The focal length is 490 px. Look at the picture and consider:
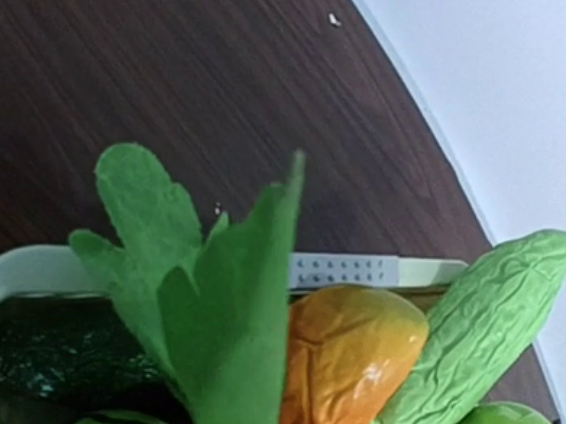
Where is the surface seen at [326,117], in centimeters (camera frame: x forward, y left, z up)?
(28.4, -2.6, 5.5)

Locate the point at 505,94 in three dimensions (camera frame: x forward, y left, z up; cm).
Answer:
(33.6, -17.0, 8.7)

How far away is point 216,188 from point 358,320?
12.0 centimetres

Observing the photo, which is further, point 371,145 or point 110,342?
point 371,145

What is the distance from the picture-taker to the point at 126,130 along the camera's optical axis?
0.203 metres

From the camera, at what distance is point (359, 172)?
29.7 cm

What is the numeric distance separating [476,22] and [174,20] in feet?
0.703

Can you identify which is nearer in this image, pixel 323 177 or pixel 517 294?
pixel 517 294

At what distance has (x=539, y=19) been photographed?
11.16 inches

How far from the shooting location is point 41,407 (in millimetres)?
153

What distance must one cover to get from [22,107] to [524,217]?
1.287ft

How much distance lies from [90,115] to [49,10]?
5.2 centimetres

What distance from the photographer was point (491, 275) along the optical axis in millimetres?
180

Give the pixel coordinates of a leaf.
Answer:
(220, 326)

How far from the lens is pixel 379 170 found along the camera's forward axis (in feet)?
1.017

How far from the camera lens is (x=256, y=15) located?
25.9cm

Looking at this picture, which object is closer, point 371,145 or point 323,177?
point 323,177

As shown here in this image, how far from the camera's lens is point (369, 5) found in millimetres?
346
